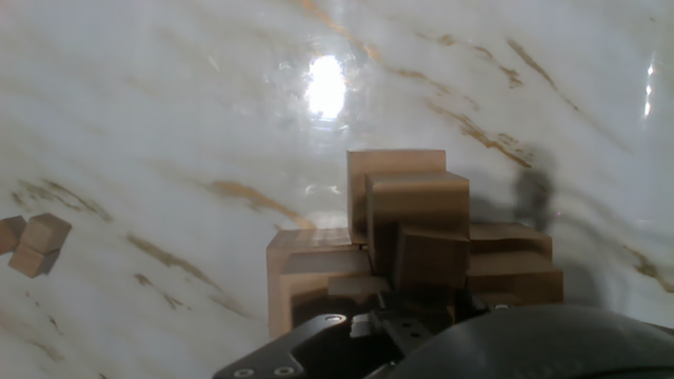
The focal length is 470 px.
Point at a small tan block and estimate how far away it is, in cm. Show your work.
Position in the image: (47, 230)
Opposite edges: (38, 250), (53, 216)
Span in the image = sqrt((53 - 38)^2 + (250 - 216)^2) = 37 px
Real span: about 2.6 cm
Depth = focal length * real span / span in the image = 470 * 2.6 / 37 = 33.0 cm
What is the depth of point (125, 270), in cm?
35.6
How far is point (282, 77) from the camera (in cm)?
34.2
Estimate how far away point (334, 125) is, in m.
0.346
